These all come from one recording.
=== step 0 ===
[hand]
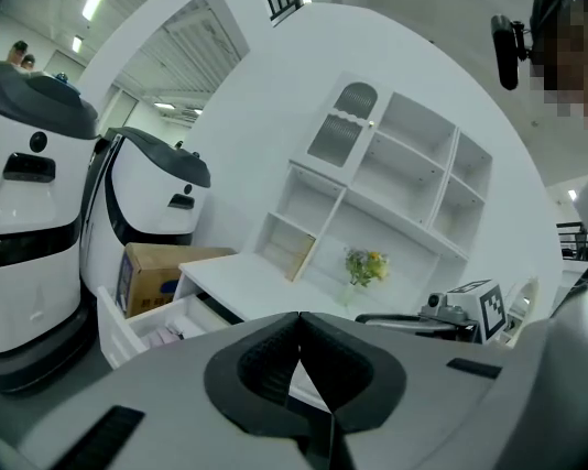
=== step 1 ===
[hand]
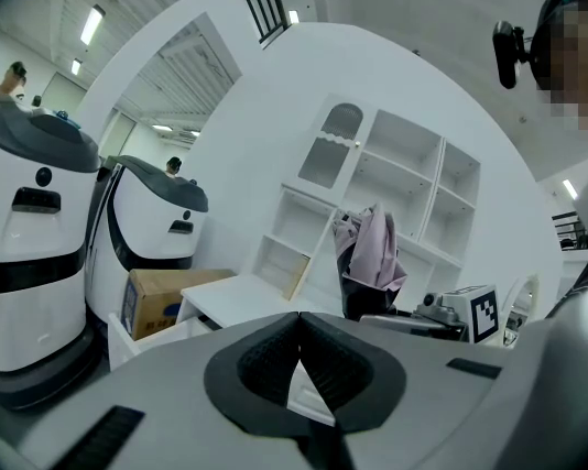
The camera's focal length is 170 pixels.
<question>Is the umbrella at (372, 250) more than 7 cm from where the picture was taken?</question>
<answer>Yes</answer>
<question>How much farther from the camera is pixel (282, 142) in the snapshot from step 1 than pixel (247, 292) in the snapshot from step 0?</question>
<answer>63.1 cm</answer>
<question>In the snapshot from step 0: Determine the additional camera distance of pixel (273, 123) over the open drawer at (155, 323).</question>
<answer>69.9 cm</answer>
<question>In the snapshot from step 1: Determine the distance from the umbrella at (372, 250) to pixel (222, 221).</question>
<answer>120.4 cm</answer>
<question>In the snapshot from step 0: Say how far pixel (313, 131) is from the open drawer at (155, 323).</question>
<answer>99.4 cm</answer>
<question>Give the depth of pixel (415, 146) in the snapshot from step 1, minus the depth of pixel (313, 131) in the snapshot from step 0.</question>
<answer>12.6 cm</answer>
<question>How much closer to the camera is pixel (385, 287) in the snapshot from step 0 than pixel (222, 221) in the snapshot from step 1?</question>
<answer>28.1 cm</answer>
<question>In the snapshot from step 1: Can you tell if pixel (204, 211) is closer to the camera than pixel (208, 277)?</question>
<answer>No</answer>
